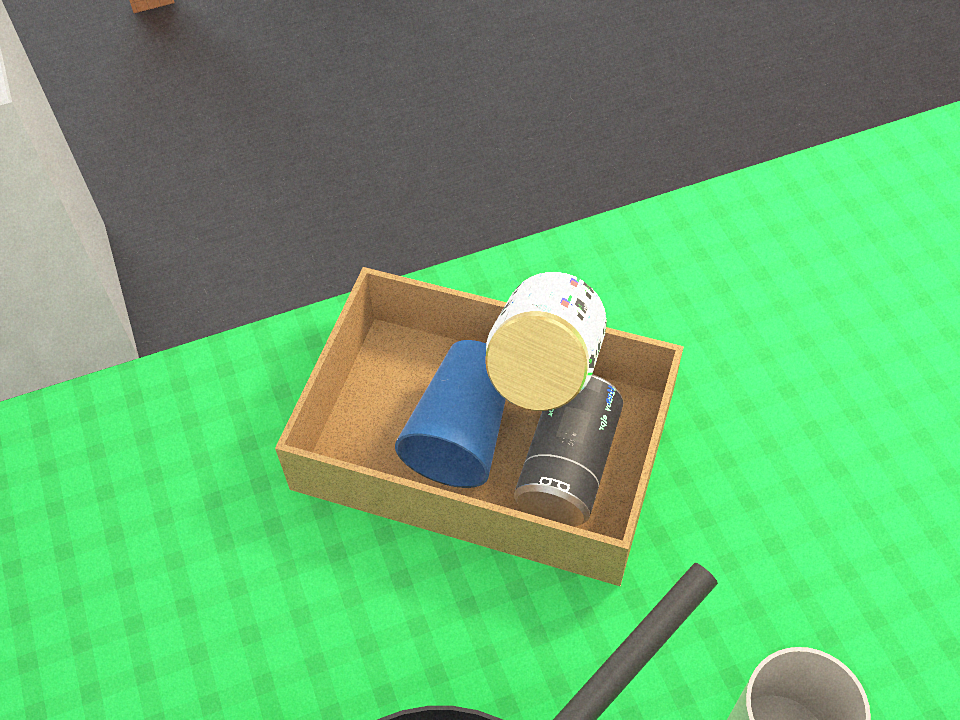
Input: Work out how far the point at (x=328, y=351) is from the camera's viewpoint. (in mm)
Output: 981 millimeters
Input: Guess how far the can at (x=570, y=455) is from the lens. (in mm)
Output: 926 millimeters
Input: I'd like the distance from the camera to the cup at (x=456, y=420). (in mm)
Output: 929 millimeters
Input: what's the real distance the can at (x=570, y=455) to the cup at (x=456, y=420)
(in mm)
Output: 99 millimeters
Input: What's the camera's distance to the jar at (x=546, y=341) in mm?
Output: 876 millimeters
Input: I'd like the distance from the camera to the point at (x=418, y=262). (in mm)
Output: 2309 millimeters
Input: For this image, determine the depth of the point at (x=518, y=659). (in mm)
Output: 902 millimeters
